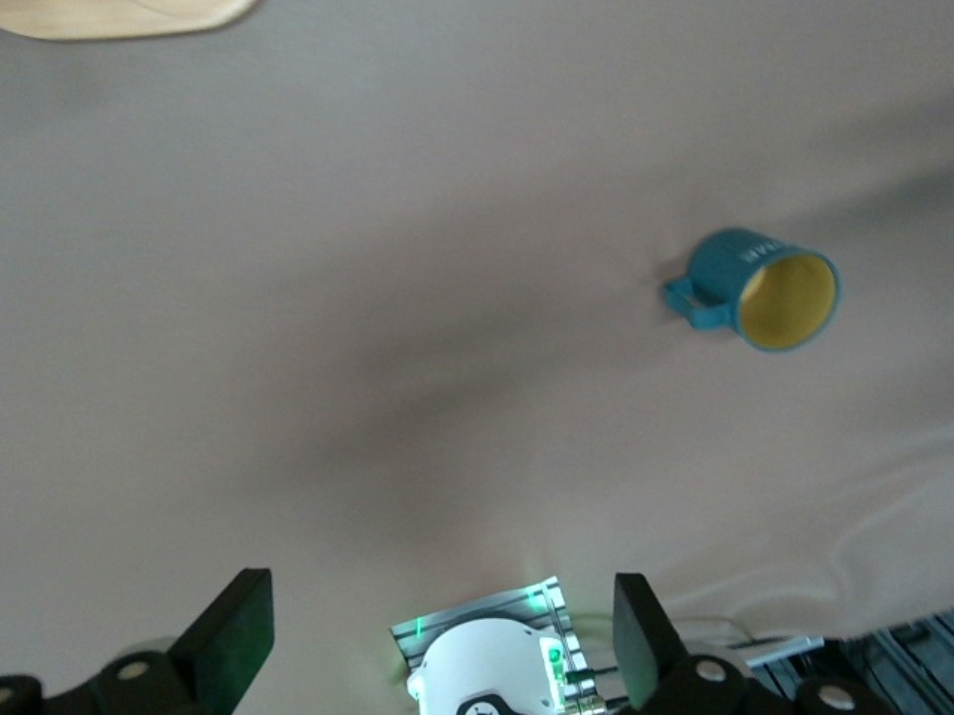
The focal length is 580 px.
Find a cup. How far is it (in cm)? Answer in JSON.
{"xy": [737, 286], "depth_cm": 42.5}
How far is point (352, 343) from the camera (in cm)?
50.0
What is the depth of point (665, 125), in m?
0.46
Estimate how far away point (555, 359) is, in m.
0.53
